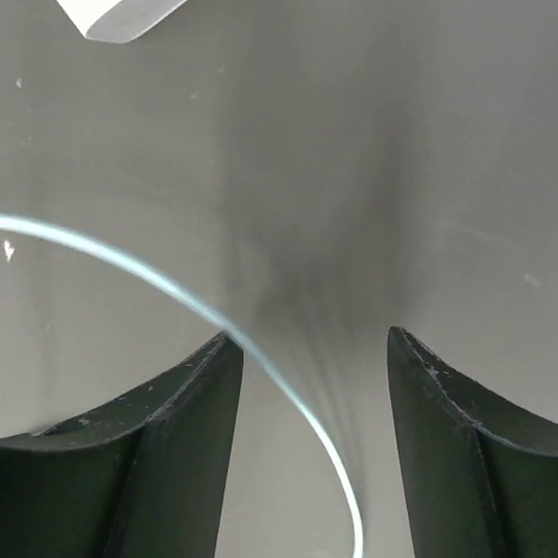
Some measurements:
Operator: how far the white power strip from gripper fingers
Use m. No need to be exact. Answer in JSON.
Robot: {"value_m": 0.10}
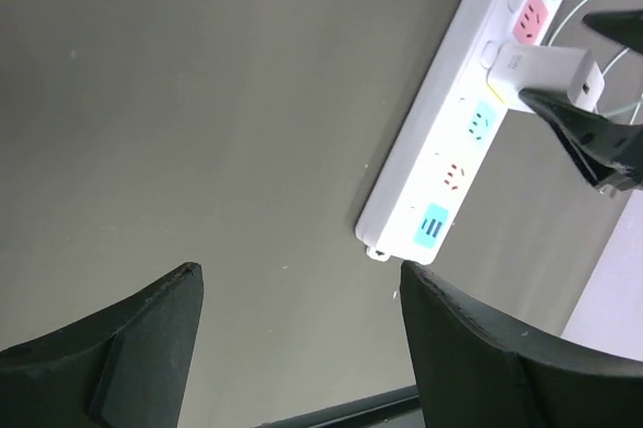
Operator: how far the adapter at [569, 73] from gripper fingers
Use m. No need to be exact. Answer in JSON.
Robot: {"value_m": 0.23}
